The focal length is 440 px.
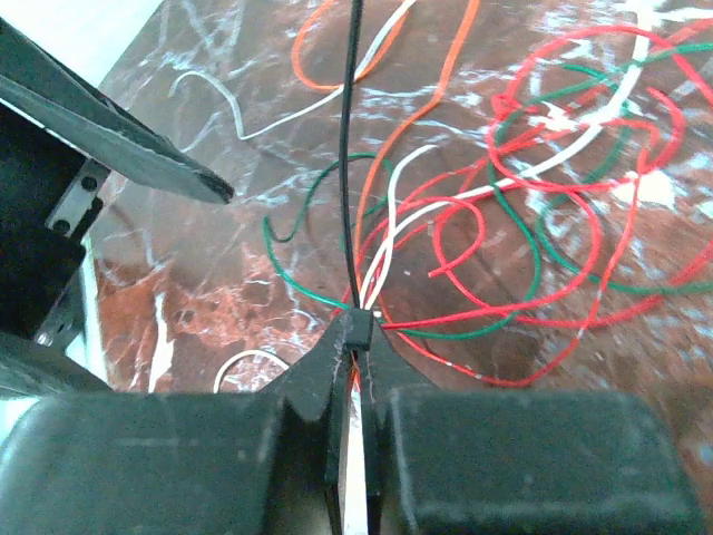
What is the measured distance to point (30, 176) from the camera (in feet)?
0.480

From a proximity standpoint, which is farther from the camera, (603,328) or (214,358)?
(214,358)

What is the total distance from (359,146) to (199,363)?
0.166 m

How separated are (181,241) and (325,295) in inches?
6.12

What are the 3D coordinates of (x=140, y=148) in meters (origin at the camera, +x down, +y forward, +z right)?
(-0.037, 0.131, -0.066)

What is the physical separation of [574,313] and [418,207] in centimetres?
9.0

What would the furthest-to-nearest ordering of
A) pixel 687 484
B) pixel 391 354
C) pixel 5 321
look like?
pixel 5 321 → pixel 391 354 → pixel 687 484

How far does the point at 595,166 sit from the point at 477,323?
8.1 centimetres

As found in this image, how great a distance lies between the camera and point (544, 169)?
19.0cm

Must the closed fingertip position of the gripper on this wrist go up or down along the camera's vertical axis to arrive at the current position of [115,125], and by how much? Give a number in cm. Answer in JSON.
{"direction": "up", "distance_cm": 6.1}

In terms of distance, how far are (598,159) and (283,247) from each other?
171mm

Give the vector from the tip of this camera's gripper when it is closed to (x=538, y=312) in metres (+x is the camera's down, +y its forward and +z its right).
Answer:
(-0.001, 0.023, 0.076)

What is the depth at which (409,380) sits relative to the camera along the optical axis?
8.7 centimetres

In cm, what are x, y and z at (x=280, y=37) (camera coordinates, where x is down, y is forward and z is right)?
(-18.7, 34.8, -6.4)

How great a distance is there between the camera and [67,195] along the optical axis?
153 millimetres

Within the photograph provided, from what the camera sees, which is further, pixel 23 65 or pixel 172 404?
pixel 23 65

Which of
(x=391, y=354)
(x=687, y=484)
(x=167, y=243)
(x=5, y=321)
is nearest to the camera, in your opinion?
(x=687, y=484)

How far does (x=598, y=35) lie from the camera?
197mm

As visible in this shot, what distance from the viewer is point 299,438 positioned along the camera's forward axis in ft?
0.143

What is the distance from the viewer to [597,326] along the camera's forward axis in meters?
0.159

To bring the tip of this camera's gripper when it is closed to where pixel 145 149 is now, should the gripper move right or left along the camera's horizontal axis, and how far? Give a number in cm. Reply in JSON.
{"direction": "left", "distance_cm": 5.9}

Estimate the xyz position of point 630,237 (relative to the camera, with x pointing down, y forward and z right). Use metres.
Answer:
(-0.012, 0.163, 0.102)

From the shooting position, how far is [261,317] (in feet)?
0.840

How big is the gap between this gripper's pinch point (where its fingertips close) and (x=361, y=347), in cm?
3.9

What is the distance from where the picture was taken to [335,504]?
6.8cm

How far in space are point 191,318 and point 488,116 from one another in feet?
0.726
